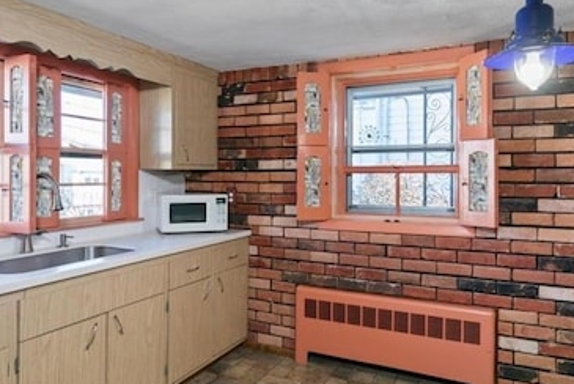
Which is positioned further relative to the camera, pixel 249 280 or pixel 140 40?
pixel 249 280

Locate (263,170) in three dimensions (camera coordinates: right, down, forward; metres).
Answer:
(-0.19, -0.18, 3.70)

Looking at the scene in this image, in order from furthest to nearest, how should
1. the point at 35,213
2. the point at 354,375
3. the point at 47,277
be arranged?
the point at 354,375, the point at 35,213, the point at 47,277

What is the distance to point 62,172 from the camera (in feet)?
9.84

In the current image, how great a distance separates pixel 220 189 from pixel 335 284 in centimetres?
124

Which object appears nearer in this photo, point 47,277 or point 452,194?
point 47,277

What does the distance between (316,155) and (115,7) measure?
5.56 ft

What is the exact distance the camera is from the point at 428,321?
3.06 m

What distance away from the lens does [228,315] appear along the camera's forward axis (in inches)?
138

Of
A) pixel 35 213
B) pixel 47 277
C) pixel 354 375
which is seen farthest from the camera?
pixel 354 375

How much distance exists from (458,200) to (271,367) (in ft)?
5.87

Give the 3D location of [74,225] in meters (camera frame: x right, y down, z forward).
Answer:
(-1.39, 0.22, 3.01)

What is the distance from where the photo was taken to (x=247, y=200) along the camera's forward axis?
378cm

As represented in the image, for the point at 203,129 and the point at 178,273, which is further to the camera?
the point at 203,129

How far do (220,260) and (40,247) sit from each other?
1184 mm

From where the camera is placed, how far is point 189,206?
3467 mm

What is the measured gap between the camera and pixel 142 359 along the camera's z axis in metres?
2.64

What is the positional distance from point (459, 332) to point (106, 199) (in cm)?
257

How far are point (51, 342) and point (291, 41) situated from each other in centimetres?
217

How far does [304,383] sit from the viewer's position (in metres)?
3.13

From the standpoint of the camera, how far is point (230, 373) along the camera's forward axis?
326 centimetres

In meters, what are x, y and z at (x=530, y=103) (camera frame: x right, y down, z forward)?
(1.50, -0.55, 2.81)

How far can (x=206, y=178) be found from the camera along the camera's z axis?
394 cm
